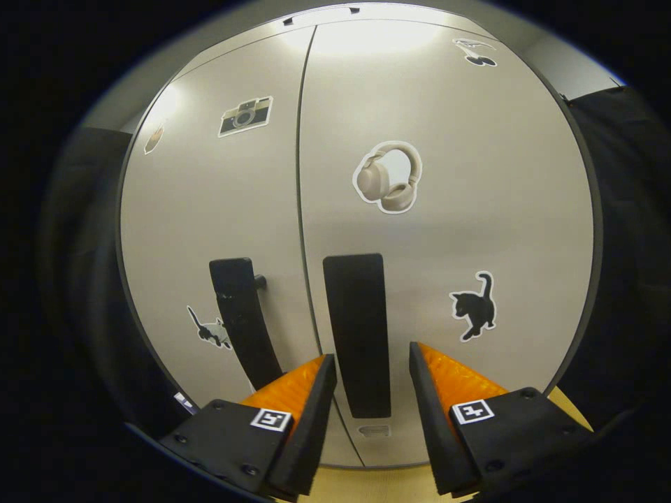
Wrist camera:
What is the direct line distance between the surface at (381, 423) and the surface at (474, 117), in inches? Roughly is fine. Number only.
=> 14
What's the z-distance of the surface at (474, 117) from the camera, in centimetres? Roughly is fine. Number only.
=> 12
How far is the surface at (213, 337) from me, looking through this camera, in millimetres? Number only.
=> 183
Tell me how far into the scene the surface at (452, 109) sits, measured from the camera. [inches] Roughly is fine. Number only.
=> 5
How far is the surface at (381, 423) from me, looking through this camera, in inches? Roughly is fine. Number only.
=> 7
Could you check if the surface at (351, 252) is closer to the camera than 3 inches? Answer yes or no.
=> No.
